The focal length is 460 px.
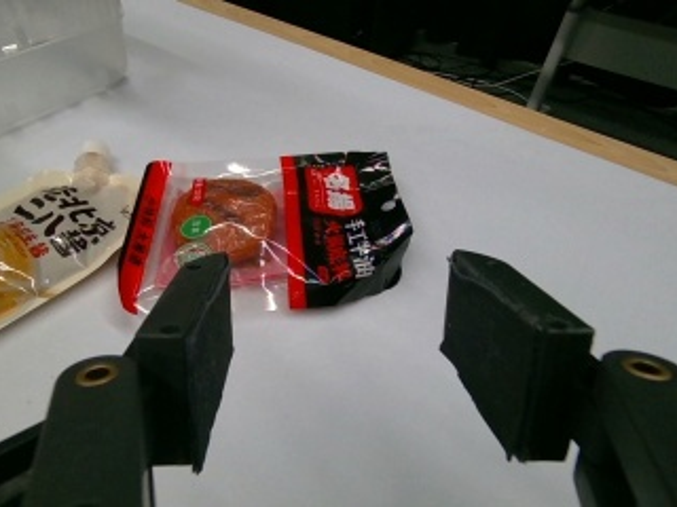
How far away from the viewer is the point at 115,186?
27.2 centimetres

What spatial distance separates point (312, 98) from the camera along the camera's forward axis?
1.246 feet

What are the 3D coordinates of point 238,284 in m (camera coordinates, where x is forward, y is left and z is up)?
(0.228, 0.051, -0.015)

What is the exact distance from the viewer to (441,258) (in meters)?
0.268

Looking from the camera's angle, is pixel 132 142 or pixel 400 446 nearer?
pixel 400 446

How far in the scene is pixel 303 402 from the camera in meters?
0.201

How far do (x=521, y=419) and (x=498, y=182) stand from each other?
10.52 inches

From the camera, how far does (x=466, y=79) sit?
76.50 inches

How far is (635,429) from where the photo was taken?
5.9 centimetres

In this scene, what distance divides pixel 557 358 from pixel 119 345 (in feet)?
0.643

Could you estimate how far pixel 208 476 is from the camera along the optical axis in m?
0.176

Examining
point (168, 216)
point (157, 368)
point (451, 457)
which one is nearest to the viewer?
point (157, 368)

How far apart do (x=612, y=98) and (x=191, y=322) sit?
2.233m

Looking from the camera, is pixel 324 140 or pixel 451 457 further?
pixel 324 140

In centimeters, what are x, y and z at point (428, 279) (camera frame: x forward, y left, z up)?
(25.6, -4.9, -1.4)

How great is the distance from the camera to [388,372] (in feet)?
0.705

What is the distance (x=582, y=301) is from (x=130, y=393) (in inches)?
9.88

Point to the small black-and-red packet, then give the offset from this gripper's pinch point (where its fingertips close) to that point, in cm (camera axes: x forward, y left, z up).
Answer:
(276,224), offset (13.3, 3.3, 2.2)
